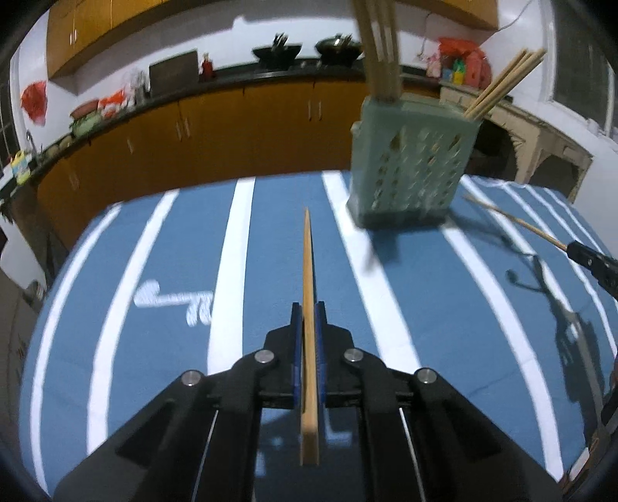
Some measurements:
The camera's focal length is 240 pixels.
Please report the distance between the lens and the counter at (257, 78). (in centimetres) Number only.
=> 98.2
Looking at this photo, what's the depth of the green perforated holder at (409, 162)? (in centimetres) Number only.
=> 20.7
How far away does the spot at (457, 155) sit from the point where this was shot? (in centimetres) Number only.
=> 20.2
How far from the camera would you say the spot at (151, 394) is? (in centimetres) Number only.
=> 13.2
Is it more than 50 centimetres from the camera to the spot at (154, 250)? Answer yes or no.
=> no
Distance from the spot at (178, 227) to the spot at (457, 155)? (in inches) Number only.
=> 13.7
